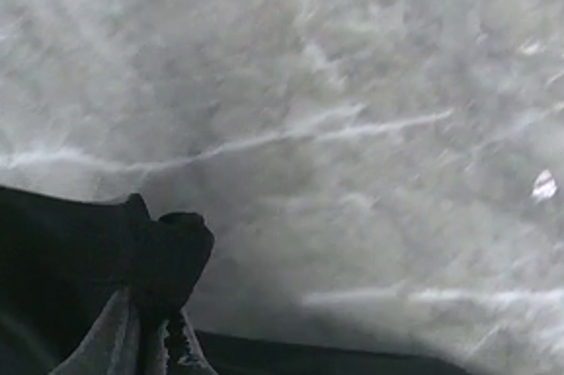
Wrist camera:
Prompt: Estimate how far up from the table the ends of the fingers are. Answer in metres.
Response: I'd estimate 0.036 meters.

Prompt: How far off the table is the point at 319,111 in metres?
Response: It's 0.000 meters up.

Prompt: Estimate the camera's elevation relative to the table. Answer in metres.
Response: It's 0.167 meters up.

